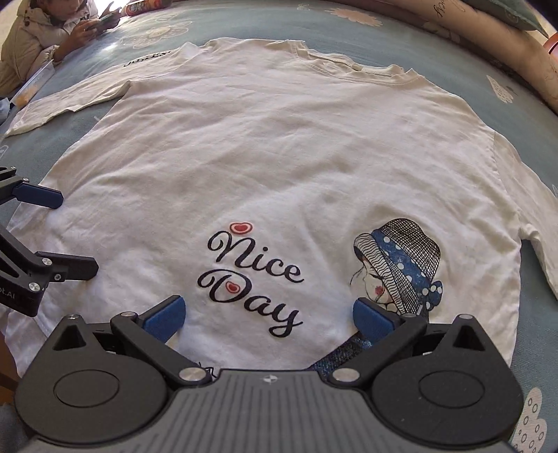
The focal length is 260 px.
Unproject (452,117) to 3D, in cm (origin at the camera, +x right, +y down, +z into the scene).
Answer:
(22.2, -14.9, 23.1)

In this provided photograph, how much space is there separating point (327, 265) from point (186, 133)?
17.5 cm

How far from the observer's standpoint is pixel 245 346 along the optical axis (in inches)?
5.40

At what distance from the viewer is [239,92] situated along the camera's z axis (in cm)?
24.8

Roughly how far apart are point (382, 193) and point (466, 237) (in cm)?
7.9

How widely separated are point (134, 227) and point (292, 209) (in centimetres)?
11.8

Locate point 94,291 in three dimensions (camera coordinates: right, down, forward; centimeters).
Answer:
(-12.7, 3.8, 15.5)

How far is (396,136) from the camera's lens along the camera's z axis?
0.208 m

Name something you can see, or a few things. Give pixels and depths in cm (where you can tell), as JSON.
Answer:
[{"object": "beige jacket", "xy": [38, 38]}, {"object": "hat", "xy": [400, 264], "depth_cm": 15.5}]

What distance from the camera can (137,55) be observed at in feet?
1.148

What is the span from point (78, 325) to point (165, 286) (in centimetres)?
8.4

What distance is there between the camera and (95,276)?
0.526 ft

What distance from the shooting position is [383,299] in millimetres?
146

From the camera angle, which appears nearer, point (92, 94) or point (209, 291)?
point (209, 291)

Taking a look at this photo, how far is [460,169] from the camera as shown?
0.617ft

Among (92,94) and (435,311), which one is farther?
(92,94)

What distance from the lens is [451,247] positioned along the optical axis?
157mm

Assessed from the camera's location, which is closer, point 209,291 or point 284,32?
point 209,291
